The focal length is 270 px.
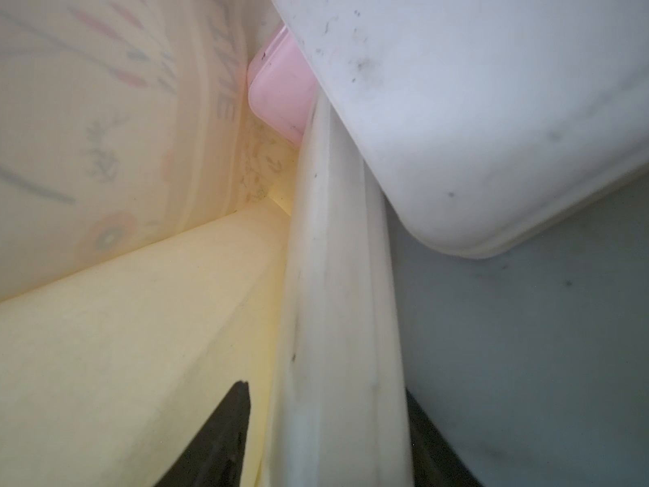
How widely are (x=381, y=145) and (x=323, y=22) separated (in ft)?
0.159

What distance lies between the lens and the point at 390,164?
85mm

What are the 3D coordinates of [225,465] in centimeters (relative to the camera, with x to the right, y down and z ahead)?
(-2.8, 5.7, 7.5)

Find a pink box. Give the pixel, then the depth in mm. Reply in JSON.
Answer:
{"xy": [279, 96], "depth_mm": 157}

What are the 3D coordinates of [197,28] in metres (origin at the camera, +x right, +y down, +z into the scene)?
(-0.061, -0.095, 0.127)

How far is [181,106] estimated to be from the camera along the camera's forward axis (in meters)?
0.123

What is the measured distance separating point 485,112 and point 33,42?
0.424ft

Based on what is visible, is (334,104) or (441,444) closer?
(441,444)

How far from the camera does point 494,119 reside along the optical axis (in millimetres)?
64

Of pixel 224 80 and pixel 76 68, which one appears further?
pixel 224 80

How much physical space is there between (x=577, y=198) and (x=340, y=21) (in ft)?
0.275

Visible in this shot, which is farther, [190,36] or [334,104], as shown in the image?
[190,36]

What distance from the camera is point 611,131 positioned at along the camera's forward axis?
0.052 meters

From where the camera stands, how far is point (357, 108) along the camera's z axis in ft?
0.297

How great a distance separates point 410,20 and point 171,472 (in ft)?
0.394

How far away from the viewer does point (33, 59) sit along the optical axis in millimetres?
79

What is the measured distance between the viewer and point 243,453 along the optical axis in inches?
3.46

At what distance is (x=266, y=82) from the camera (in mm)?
152
